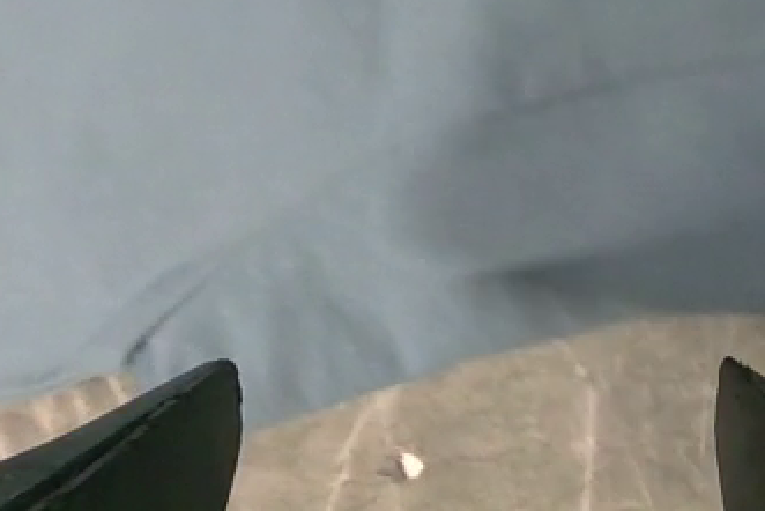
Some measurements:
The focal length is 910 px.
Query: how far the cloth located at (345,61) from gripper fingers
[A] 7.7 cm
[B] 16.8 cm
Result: [A] 7.7 cm
